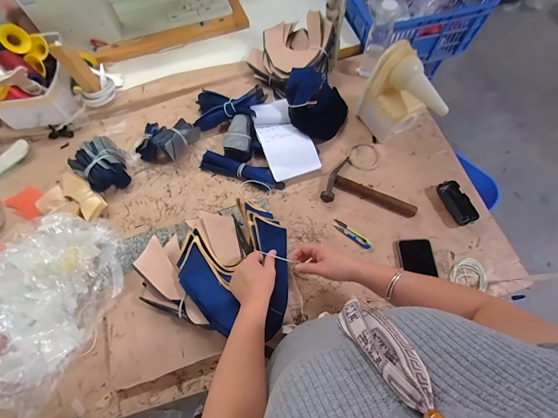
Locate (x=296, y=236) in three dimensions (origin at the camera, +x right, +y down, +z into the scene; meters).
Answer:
(0.041, 0.066, 0.658)

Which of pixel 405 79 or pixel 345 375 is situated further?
pixel 405 79

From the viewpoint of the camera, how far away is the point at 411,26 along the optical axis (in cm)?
85.7

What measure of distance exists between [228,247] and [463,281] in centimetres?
51.4

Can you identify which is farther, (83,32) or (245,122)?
(83,32)

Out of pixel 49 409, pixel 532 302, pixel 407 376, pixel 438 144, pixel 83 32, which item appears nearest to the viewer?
pixel 407 376

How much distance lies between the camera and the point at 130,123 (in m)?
0.794

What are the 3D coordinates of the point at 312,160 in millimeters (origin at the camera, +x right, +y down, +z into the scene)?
(85, -125, 714)

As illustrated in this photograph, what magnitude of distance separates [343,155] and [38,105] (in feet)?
2.635

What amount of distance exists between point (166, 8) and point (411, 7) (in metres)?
0.810

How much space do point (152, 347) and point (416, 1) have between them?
3.965ft

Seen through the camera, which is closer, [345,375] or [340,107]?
[345,375]

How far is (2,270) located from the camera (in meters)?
0.591

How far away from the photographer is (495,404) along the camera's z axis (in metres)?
0.192

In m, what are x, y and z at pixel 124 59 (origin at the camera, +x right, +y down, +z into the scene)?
(-0.482, -0.467, 0.864)

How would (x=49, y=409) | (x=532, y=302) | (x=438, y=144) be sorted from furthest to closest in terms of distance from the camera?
1. (x=532, y=302)
2. (x=438, y=144)
3. (x=49, y=409)

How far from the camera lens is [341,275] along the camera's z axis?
48.5cm

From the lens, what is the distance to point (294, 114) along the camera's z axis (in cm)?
72.2

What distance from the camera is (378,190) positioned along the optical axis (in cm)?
68.7

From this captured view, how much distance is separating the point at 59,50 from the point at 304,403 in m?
0.869

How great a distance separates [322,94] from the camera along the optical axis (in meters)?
0.777

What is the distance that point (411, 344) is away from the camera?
9.76 inches

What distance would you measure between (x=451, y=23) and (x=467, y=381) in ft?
3.651
